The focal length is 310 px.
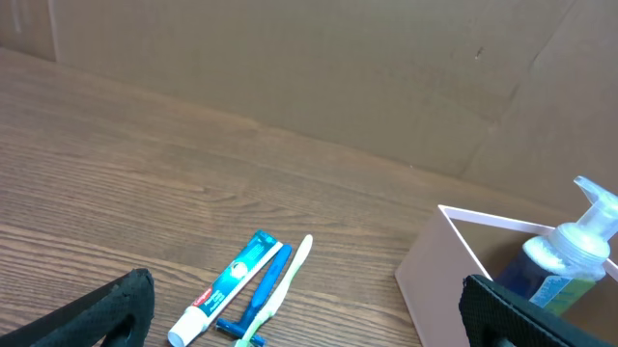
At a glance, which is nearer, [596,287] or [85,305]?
[85,305]

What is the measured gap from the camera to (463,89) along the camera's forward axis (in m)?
0.564

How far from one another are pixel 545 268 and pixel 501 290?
0.268 m

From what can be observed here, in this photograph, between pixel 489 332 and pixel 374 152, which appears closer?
pixel 489 332

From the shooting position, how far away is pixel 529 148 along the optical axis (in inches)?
24.49

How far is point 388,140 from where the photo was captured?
0.618 metres

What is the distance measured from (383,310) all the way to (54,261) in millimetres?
292

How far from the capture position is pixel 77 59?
1.797 ft

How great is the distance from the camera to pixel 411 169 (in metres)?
0.625

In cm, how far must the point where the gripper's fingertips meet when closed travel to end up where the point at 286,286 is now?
20.9

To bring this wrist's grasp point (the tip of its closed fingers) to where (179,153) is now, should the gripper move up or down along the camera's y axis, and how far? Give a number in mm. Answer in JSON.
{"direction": "up", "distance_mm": 63}

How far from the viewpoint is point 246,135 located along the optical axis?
54.0 centimetres

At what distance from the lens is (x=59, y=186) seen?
31.8cm

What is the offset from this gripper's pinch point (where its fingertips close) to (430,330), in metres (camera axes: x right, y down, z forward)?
(0.105, 0.101, 0.174)

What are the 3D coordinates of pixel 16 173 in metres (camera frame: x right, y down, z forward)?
(-0.299, -0.002, 0.316)

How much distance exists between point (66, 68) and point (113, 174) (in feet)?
1.105

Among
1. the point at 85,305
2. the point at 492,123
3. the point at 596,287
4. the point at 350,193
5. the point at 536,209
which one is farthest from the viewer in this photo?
the point at 536,209

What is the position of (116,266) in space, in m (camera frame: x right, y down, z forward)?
(-0.164, 0.078, 0.263)

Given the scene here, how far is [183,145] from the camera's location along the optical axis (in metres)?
0.454

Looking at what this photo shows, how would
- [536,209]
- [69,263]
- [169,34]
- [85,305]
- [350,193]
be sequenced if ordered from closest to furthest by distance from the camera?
[85,305] < [69,263] < [350,193] < [169,34] < [536,209]

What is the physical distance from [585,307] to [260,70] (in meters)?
0.539

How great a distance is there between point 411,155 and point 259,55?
0.351 m

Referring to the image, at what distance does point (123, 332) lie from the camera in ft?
0.271

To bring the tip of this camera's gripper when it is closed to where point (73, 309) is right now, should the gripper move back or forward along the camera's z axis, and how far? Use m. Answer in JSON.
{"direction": "back", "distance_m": 0.028}

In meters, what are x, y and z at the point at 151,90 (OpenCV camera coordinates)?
(-0.292, -0.155, 0.572)

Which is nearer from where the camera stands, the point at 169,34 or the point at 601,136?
the point at 169,34

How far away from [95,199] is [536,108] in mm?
710
